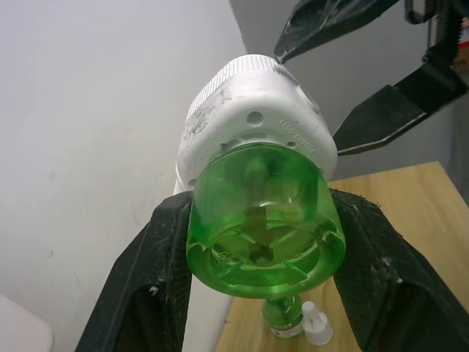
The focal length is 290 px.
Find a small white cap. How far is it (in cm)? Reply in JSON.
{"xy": [317, 327], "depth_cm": 27.2}
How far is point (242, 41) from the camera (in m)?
0.627
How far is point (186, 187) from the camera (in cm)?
10.6
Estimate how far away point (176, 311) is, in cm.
6.6
